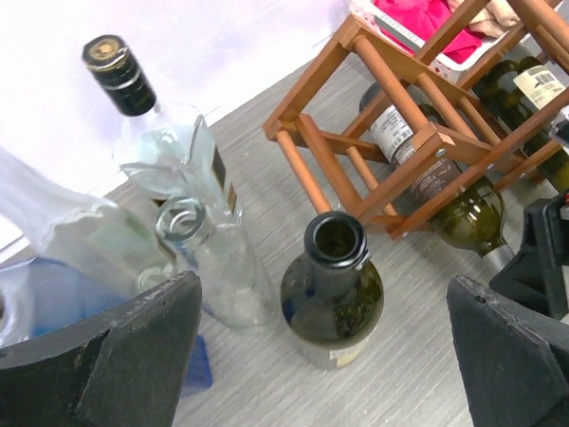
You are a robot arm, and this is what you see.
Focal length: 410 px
From the jaws, the labelled wine bottle at column 168, row 158 is off to the left as seen in the photo.
To reach the dark bottle at column 330, row 291, the labelled wine bottle at column 168, row 158 would have to move horizontally in the image, toward the right.
Sliding the labelled wine bottle at column 168, row 158 over to the dark bottle at column 330, row 291 would move it in the image in this vertical direction: down.
